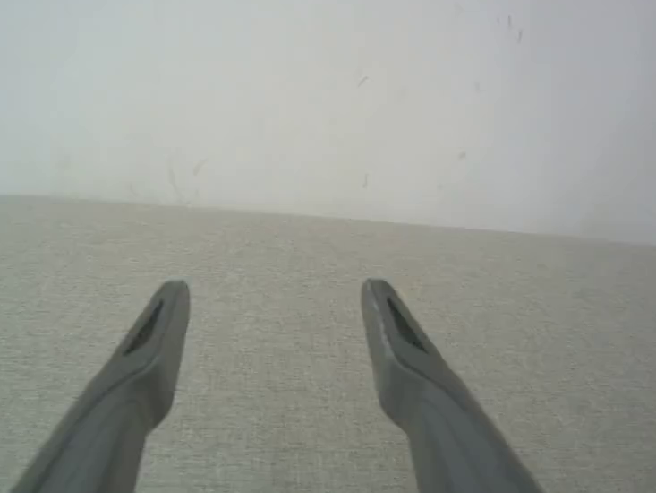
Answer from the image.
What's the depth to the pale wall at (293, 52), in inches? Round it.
Estimated at 20 inches.
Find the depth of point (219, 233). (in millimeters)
Around 393 millimeters.
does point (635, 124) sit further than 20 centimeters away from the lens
yes
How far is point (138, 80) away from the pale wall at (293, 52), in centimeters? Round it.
~19 centimeters
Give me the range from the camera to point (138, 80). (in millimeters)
Its depth is about 503 millimeters.
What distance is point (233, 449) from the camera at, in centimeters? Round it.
Roughly 21 centimeters from the viewpoint.
